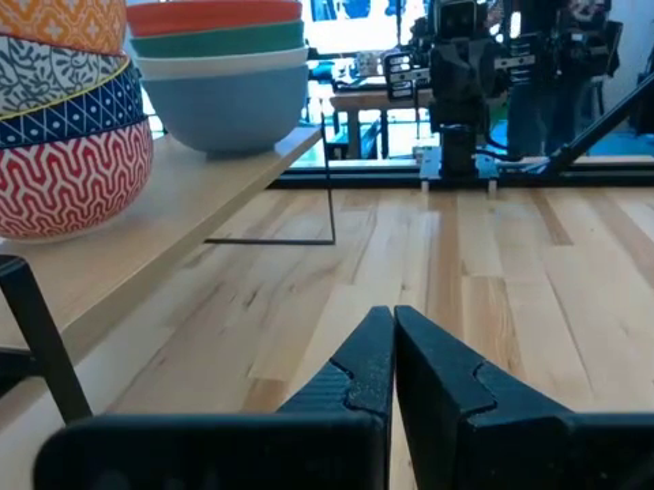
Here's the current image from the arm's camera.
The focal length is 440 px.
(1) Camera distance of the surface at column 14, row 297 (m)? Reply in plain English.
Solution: Judging by eye, the surface at column 14, row 297 is 0.153 m from the camera.
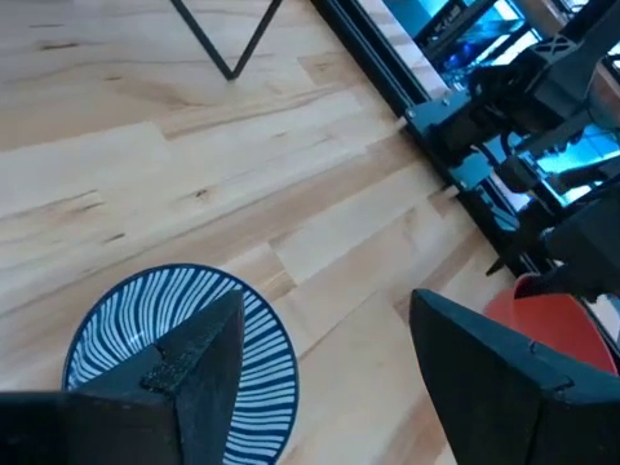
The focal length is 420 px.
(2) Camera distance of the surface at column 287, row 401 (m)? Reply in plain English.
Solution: Judging by eye, the surface at column 287, row 401 is 0.232 m from the camera.
